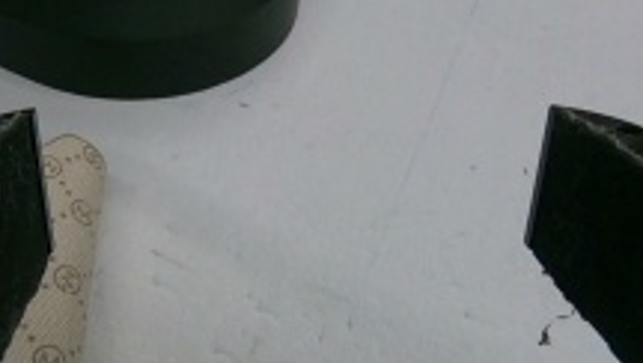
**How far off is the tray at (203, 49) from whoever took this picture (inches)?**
About 9.6 inches from the camera.

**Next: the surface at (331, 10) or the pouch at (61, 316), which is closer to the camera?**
The pouch at (61, 316) is closest.

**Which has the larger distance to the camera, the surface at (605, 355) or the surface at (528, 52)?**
The surface at (528, 52), it's more distant.

